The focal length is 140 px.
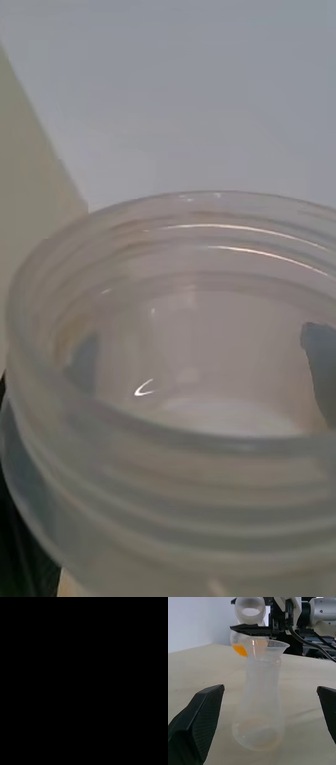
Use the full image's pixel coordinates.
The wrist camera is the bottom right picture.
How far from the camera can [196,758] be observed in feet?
0.214

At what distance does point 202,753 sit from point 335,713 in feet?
0.240

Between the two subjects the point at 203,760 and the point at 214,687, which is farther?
the point at 214,687

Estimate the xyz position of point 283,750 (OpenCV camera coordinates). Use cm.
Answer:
(4.7, 10.3, 20.0)

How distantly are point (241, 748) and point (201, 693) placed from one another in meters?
0.152

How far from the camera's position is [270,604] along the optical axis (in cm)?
21.3

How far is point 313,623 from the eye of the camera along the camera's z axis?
0.236 meters

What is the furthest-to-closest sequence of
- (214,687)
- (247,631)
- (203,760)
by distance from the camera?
(247,631), (214,687), (203,760)

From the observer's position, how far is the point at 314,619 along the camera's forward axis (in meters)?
0.230

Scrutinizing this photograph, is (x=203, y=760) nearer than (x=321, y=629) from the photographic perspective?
Yes

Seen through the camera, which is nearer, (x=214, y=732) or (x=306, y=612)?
(x=214, y=732)

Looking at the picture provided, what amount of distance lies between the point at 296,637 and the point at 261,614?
71 millimetres

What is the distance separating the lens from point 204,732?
2.67 inches

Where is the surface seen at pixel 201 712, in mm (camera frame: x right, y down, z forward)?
(-23, 15, 65)

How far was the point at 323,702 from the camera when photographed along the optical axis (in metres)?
0.088

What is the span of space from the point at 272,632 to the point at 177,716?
7.75 inches

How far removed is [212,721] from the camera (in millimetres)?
78

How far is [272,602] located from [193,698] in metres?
0.196

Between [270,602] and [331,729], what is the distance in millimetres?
203

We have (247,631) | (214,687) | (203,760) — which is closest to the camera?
(203,760)

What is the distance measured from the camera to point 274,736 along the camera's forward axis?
22.3 centimetres

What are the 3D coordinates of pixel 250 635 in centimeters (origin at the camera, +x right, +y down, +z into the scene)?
(-0.2, -7.4, 22.7)

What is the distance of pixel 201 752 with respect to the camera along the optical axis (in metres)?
0.066
